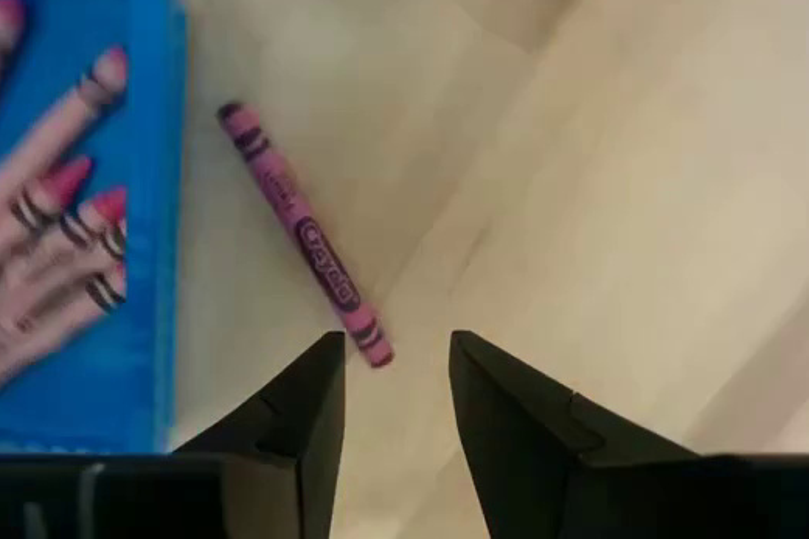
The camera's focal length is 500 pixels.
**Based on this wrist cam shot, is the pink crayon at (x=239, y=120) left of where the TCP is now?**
yes

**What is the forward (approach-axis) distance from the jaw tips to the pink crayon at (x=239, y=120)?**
roughly 4.0 centimetres

